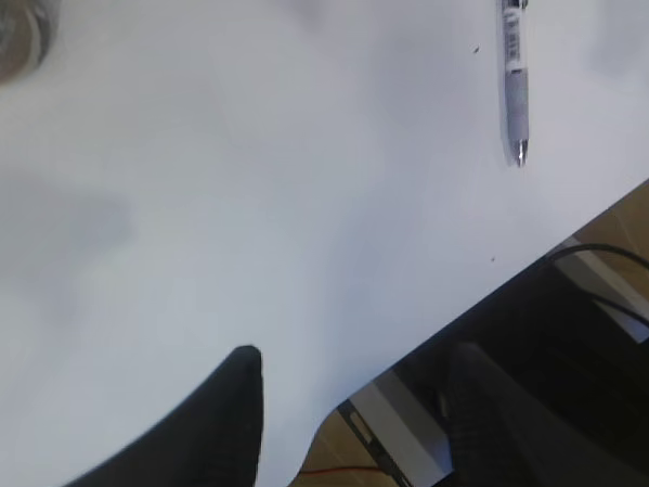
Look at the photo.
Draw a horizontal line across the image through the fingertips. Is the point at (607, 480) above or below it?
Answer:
The point at (607, 480) appears below the fingertips in the image.
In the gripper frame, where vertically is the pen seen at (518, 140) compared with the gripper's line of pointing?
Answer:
About 17 mm up.
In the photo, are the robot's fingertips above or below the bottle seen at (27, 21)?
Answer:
In the photo, the robot's fingertips are below the bottle seen at (27, 21).
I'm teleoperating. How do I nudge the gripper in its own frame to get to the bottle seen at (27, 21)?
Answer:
141 mm left, 79 mm up and 148 mm forward in the gripper frame.
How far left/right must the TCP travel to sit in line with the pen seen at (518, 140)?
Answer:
94 mm right, more or less.
